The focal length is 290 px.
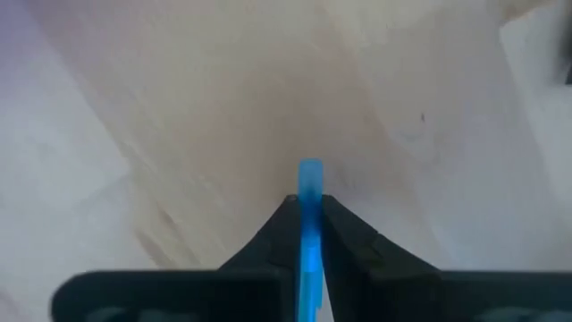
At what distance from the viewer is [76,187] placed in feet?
0.408

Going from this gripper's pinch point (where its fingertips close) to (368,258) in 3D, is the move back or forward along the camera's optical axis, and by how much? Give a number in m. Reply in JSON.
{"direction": "back", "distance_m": 0.047}

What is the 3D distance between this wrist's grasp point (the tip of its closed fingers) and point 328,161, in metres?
0.020

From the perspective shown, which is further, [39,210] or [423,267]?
[39,210]

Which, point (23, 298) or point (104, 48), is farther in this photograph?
point (23, 298)

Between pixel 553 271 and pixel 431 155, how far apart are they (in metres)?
0.072

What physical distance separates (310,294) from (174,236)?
0.063 meters

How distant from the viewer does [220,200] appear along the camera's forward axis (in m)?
0.121

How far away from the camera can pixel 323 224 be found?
9.3cm

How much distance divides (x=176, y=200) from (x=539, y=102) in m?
0.142

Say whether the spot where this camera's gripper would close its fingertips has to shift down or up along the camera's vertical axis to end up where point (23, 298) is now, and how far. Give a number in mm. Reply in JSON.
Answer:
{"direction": "down", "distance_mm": 48}

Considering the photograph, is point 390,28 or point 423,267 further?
point 390,28

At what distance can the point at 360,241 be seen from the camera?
0.070m

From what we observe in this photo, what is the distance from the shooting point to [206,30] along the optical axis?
0.104 metres

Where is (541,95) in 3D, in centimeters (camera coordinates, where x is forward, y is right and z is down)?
(10.2, 9.0, -2.4)

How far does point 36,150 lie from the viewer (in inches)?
4.77

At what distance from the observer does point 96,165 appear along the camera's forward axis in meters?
0.121

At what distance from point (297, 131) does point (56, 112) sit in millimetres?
97

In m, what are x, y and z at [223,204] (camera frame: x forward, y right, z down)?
(0.121, -0.025, 0.017)

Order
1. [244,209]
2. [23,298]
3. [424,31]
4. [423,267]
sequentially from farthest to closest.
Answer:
[23,298], [244,209], [424,31], [423,267]

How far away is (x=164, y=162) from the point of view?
119mm

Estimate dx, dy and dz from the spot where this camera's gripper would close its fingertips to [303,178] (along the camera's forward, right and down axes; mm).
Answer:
(-10, -4, -13)

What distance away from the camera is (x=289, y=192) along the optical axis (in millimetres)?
118

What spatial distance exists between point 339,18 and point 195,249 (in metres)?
0.109

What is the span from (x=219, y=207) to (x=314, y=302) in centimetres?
5.3

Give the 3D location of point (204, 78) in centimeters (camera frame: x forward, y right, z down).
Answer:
(10.9, -3.0, -3.1)

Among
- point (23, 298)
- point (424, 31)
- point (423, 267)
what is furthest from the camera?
point (23, 298)
